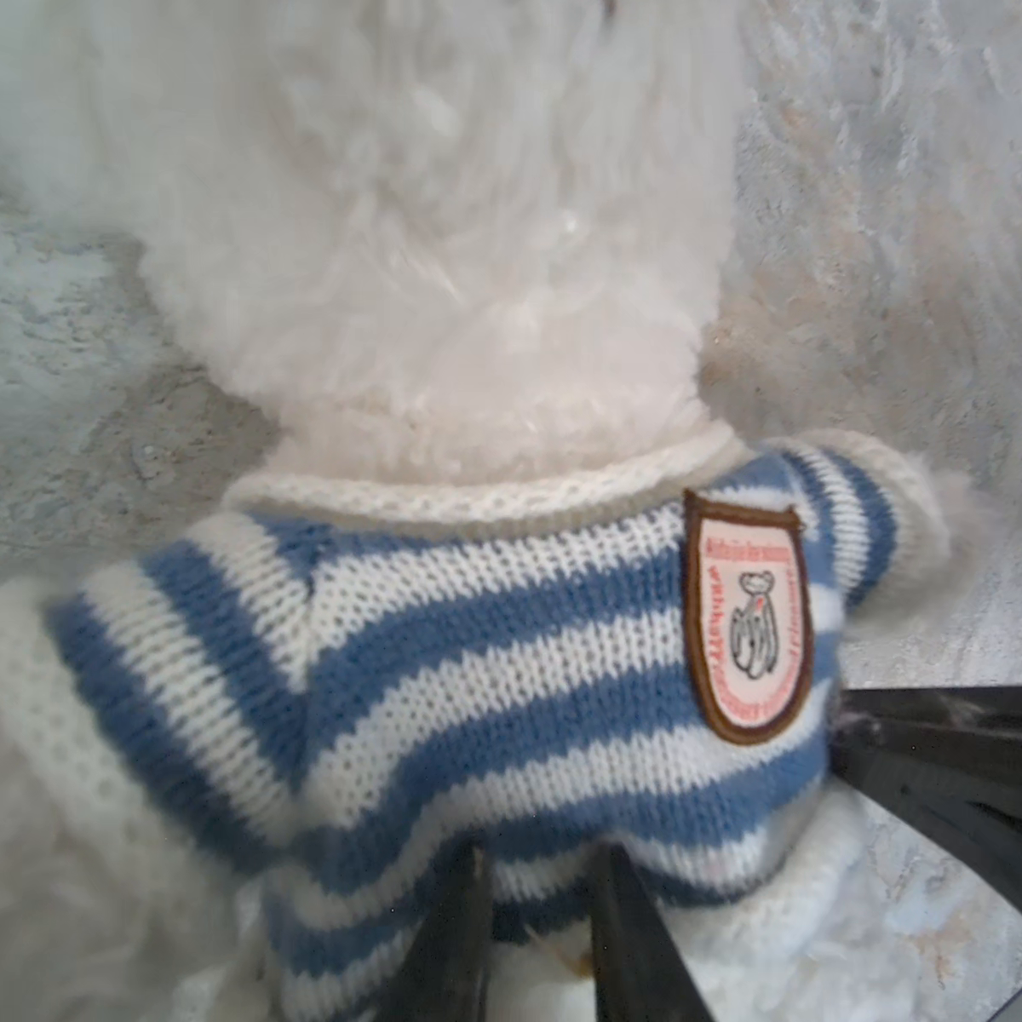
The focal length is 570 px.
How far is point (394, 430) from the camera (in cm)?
8.5
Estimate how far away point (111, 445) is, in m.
0.132
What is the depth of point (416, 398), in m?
0.084
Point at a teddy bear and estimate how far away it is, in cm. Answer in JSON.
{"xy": [450, 644], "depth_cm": 8.0}
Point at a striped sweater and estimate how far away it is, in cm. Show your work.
Position in the image: (325, 693)
Opposite edges: (431, 494), (549, 934)
Span in pixels = √((549 − 431)² + (934 − 494)²) = 456 px
Real span ≈ 6.3 cm
Depth = focal length × real span / span in pixels = 570 × 6.3 / 456 = 7.9 cm
